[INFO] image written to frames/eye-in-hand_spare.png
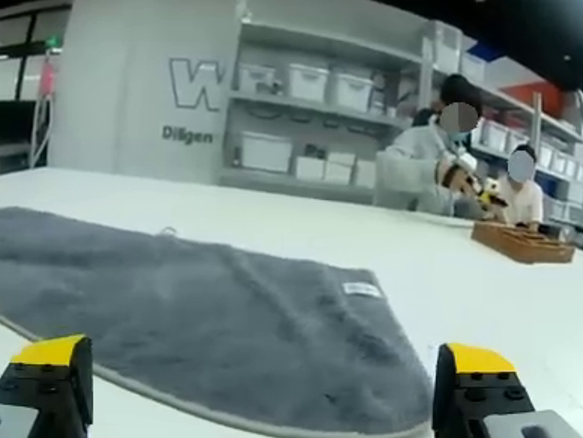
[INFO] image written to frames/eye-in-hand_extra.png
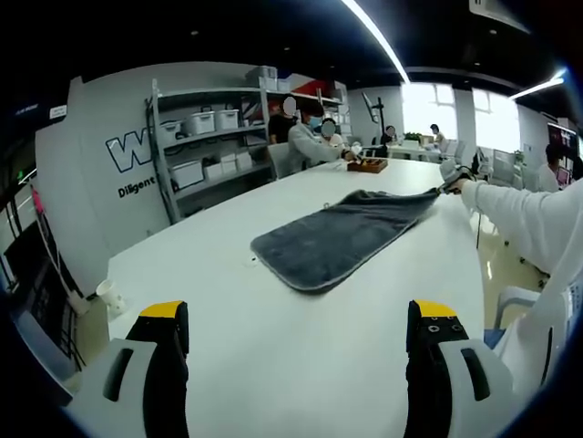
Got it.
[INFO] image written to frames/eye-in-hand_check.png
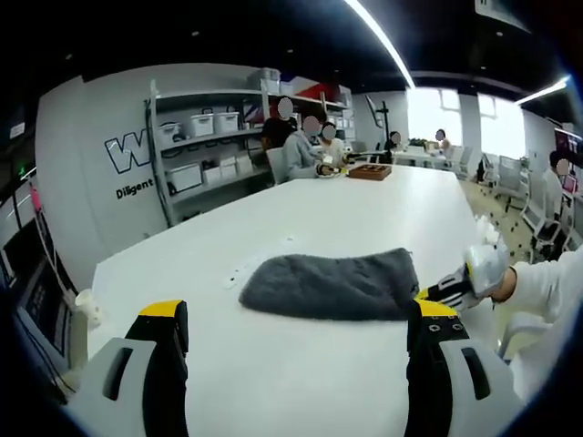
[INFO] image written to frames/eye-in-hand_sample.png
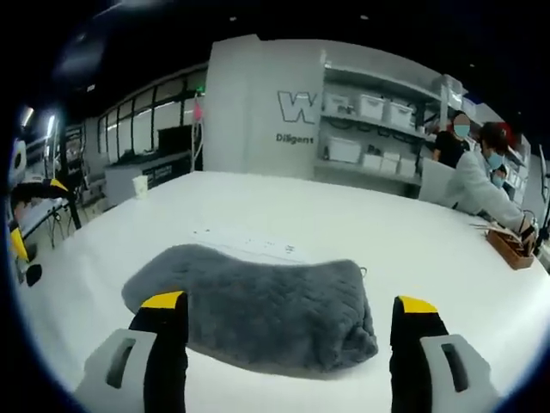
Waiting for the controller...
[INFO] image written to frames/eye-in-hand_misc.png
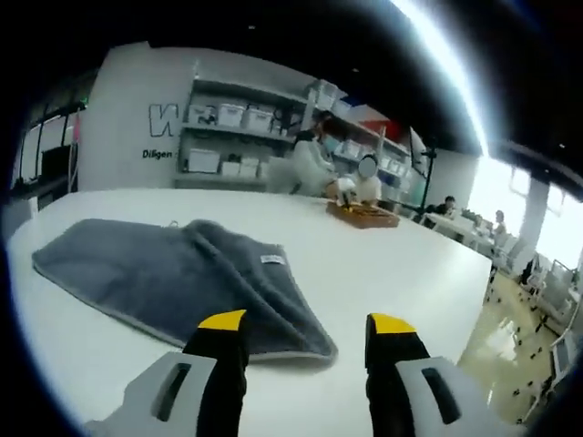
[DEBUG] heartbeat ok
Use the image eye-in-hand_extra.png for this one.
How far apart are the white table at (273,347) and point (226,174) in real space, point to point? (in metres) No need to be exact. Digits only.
2.4
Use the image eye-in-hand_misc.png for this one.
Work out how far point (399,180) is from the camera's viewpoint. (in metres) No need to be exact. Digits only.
4.1
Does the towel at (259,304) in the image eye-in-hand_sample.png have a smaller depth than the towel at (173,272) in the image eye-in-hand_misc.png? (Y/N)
Y.
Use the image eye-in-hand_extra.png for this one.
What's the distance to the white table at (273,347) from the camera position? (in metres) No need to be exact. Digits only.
0.3
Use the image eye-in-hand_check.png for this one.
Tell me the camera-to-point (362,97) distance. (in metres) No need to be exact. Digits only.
5.2
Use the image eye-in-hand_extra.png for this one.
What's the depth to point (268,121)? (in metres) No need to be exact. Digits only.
2.1
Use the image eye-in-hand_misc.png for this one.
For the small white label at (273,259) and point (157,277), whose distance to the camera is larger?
small white label at (273,259)
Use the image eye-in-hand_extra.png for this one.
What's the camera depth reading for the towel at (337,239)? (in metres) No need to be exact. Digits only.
0.5
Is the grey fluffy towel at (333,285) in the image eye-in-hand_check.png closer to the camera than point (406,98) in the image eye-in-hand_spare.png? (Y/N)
Y.
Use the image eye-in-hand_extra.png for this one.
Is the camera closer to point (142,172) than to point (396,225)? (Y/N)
N.
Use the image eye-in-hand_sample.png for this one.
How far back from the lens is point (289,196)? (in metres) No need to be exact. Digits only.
0.7
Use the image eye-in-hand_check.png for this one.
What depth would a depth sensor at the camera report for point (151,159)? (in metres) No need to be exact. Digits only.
1.8
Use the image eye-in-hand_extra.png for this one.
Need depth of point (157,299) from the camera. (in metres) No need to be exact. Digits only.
0.4
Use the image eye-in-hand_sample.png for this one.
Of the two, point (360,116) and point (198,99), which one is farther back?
point (198,99)
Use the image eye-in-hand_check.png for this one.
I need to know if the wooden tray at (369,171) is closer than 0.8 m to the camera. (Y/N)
N.
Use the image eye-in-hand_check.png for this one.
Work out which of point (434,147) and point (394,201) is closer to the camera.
point (394,201)
